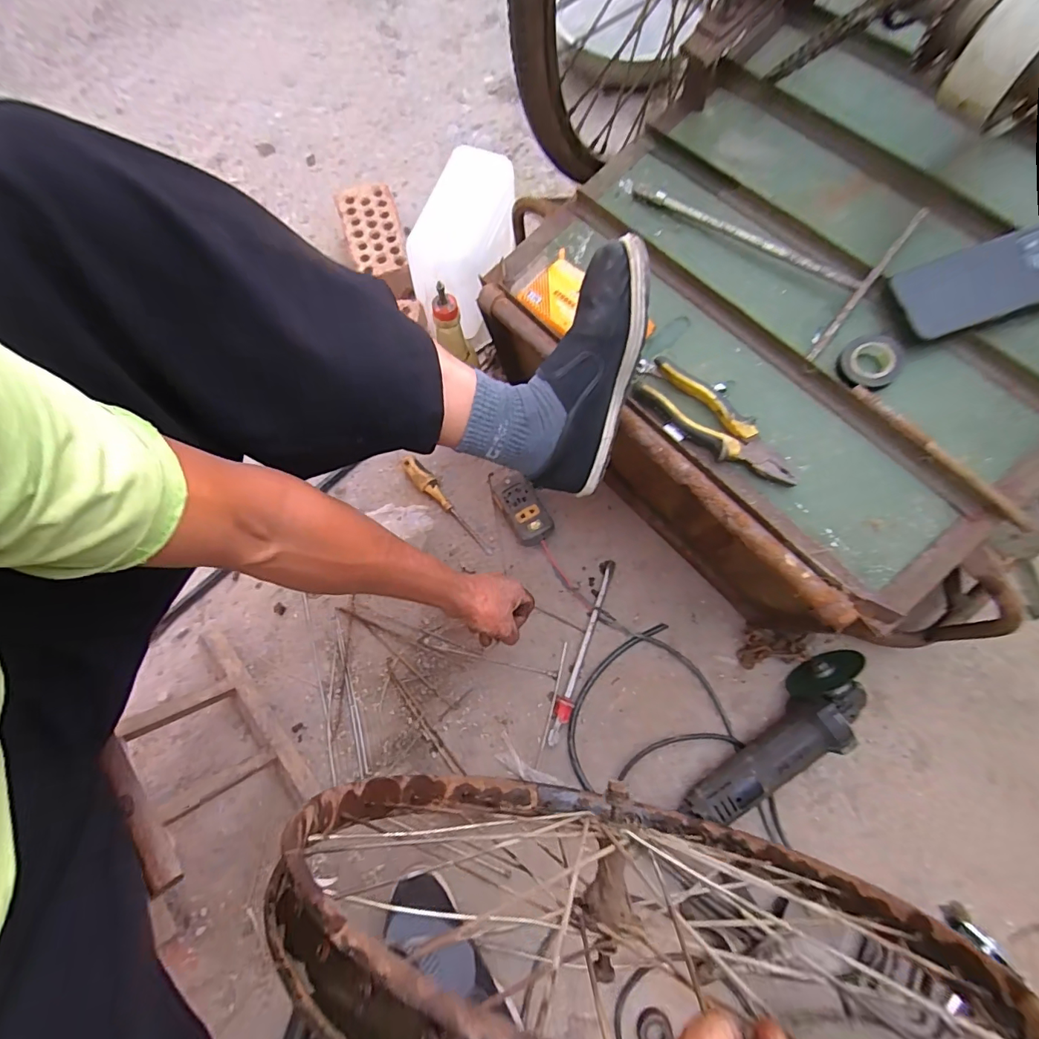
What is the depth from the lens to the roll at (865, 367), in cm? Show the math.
Edges: (835, 363), (902, 363)
Physical size parallel to the image plane: about 7.0 cm
Apparent size = 902 - 835 = 67 px
Focal length: about 490 px
Depth = focal length * physical size / apparent size = 490 * 7.0 / 67 = 51.2 cm
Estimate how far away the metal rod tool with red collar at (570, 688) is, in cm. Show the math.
Edges: (608, 560), (552, 746)
Physical size parallel to the image plane: about 28.5 cm
Apparent size = sqrt((608 - 552)^2 + (746 - 560)^2) = 194 px
Depth = focal length * physical size / apparent size = 490 * 28.5 / 194 = 72.0 cm
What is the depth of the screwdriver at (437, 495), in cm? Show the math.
Edges: (402, 467), (489, 550)
Physical size parallel to the image plane: about 19.5 cm
Apparent size = sqrt((489 - 402)^2 + (550 - 467)^2) = 120 px
Depth = focal length * physical size / apparent size = 490 * 19.5 / 120 = 79.6 cm
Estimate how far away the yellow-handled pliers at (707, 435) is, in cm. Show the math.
Edges: (639, 365), (792, 487)
Physical size parallel to the image plane: about 20.9 cm
Apparent size = sqrt((792 - 639)^2 + (487 - 365)^2) = 196 px
Depth = focal length * physical size / apparent size = 490 * 20.9 / 196 = 52.2 cm
